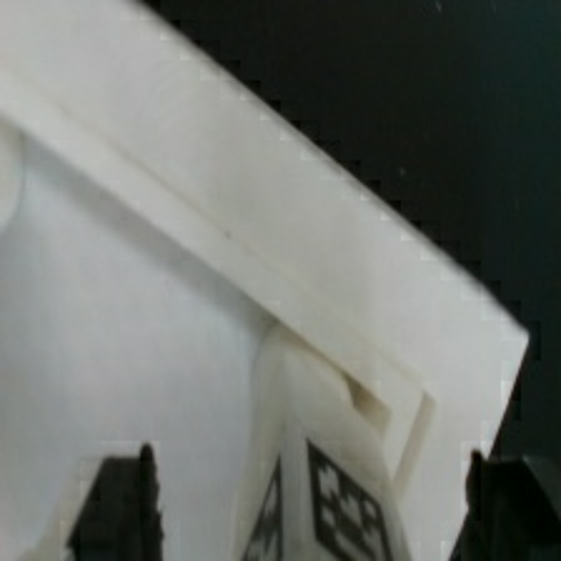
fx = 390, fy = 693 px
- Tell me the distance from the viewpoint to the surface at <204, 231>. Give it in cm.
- 10.4 centimetres
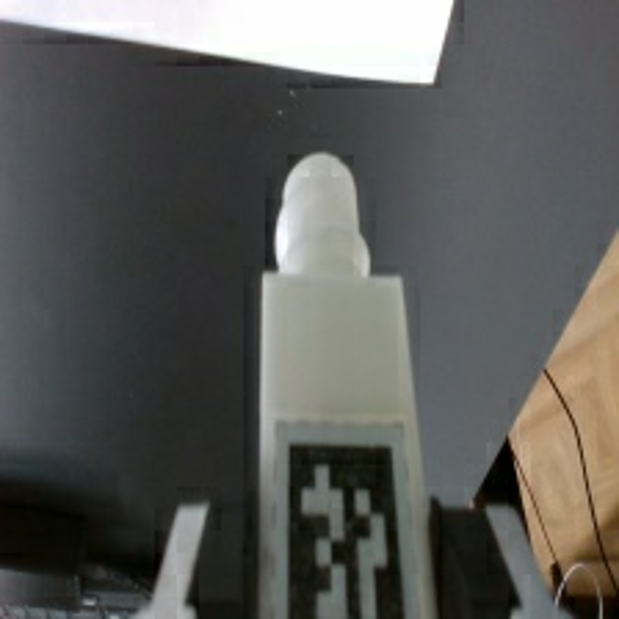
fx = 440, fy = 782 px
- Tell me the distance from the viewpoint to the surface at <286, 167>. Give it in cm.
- 23.1 centimetres
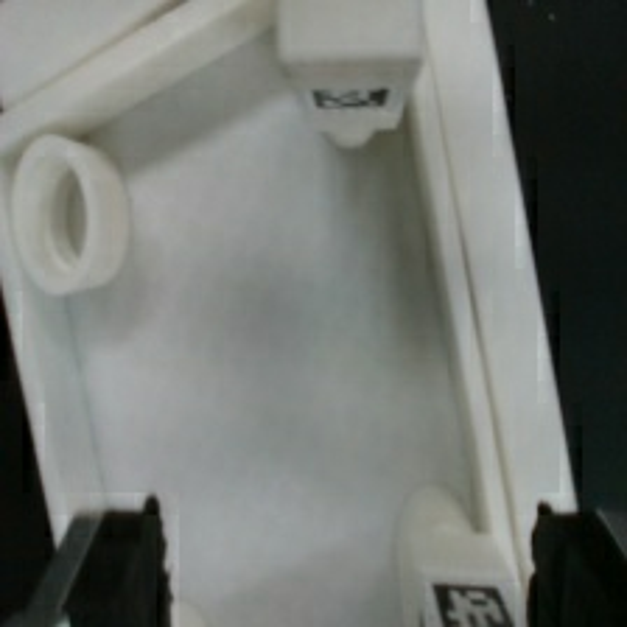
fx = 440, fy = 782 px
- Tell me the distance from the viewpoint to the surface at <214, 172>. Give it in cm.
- 18.1 centimetres
